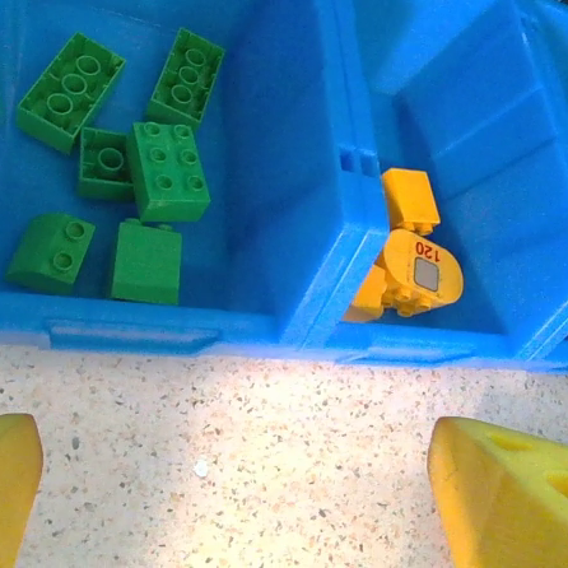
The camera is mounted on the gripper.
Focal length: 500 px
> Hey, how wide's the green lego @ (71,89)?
35 mm
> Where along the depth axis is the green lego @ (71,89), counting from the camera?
275 mm
